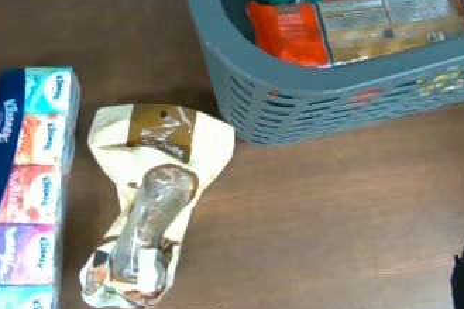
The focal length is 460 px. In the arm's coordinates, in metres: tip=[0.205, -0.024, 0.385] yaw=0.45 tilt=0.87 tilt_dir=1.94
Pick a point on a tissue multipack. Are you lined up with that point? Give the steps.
Tissue multipack: pixel (37, 106)
Spot straight below the gripper: (194, 296)
Error right in the image: about -0.164 m
Error up in the image: about 0.174 m
Image right, in the arm's axes = (cos(yaw), sin(yaw)) = (cos(0.45), sin(0.45)) = (0.900, 0.435)
Image up, in the arm's axes = (-sin(yaw), cos(yaw)) = (-0.435, 0.900)
Move = error right * image right + error up * image up = -0.164 * (0.900, 0.435) + 0.174 * (-0.435, 0.900) = (-0.223, 0.085) m
Goal = tip + move = (0.205, -0.024) + (-0.223, 0.085) = (-0.018, 0.061) m
Length of the move = sqrt((-0.223)^2 + 0.085^2) = 0.239 m
Lined up (within 0.02 m)? 0.239 >= 0.02, so no
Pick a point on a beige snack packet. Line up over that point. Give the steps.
Beige snack packet: pixel (162, 146)
Spot straight below the gripper: (194, 296)
Error right in the image: about -0.038 m
Error up in the image: about 0.140 m
Image right, in the arm's axes = (cos(yaw), sin(yaw)) = (cos(0.45), sin(0.45)) = (0.900, 0.435)
Image up, in the arm's axes = (-sin(yaw), cos(yaw)) = (-0.435, 0.900)
Move = error right * image right + error up * image up = -0.038 * (0.900, 0.435) + 0.140 * (-0.435, 0.900) = (-0.095, 0.109) m
Goal = tip + move = (0.205, -0.024) + (-0.095, 0.109) = (0.110, 0.085) m
Length of the move = sqrt((-0.095)^2 + 0.109^2) = 0.145 m
Already lined up (within 0.02 m)? 0.145 >= 0.02, so no
